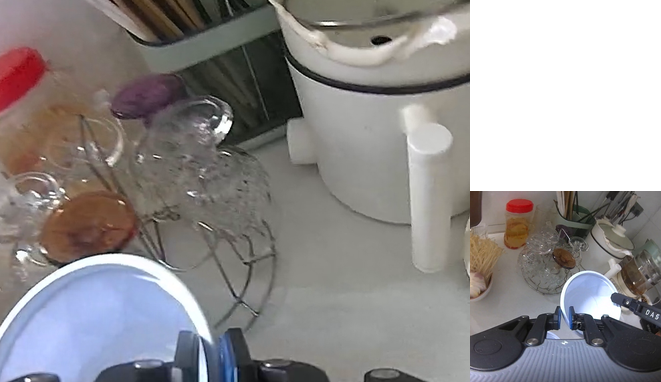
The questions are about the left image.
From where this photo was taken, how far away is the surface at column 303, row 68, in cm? Roughly 32.4 centimeters.
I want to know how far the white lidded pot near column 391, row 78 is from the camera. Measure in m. It's roughly 0.277 meters from the lens.
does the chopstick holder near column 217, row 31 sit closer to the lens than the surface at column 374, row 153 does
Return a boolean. false
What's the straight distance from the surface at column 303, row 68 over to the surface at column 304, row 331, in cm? 18.1 centimeters or so.
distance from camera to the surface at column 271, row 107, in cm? Maybe 46.5 centimeters.
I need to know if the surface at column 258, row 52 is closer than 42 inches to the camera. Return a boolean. true
